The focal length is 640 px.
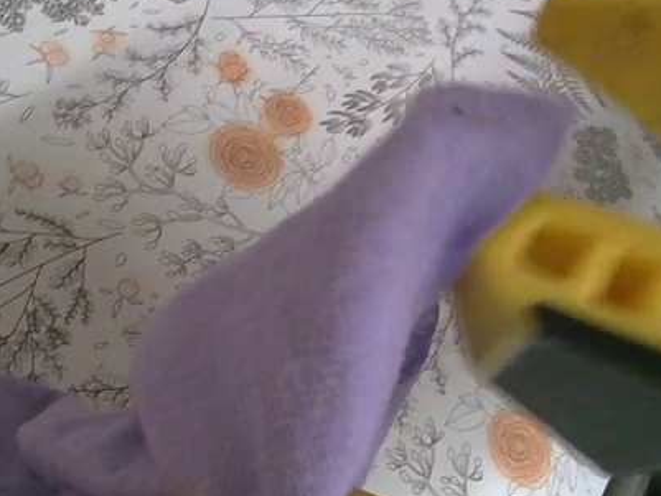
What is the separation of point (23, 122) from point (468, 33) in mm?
306

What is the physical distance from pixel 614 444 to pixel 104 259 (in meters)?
0.216

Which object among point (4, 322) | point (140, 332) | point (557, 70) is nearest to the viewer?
point (4, 322)

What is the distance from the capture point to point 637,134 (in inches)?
19.55

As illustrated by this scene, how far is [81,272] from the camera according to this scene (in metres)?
0.265

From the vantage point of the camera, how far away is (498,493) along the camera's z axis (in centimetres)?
31.4

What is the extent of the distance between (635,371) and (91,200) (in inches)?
9.56

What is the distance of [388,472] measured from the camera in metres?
0.292

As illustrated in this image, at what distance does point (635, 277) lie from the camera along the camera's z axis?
4.07 inches

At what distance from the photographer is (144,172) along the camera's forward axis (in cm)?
29.8

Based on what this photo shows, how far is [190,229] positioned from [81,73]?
95 mm

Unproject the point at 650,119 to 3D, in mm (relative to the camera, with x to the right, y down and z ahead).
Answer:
(73, -29, 155)

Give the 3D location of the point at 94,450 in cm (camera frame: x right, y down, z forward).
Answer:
(-7.9, 6.8, 20.6)

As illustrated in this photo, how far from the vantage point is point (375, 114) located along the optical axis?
1.257 ft

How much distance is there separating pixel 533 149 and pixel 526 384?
4.1cm

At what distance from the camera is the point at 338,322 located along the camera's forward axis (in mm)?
79

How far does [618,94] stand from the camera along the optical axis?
6.02 inches

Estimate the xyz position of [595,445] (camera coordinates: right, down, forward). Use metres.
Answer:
(0.049, 0.037, 0.124)

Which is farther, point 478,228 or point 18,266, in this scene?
point 18,266

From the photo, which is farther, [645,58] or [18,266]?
[18,266]

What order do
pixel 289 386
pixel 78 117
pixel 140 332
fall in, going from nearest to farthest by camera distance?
pixel 289 386, pixel 140 332, pixel 78 117

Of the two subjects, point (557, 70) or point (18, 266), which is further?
point (557, 70)

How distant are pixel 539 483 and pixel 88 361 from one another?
22.8 cm
